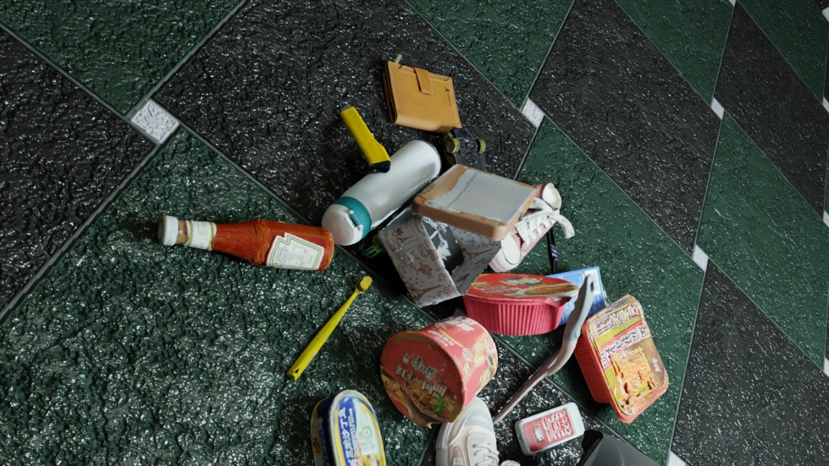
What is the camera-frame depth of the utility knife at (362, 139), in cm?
112.6
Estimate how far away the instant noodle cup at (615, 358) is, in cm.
132.0
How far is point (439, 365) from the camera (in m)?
0.998
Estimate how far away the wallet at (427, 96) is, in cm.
126.3
